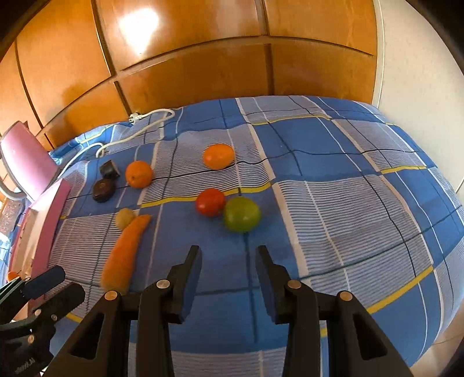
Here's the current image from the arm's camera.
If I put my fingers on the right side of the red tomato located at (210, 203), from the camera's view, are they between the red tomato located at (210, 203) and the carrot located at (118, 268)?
no
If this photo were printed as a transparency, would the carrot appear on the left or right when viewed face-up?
left
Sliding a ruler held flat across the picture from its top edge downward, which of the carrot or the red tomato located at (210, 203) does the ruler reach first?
the red tomato
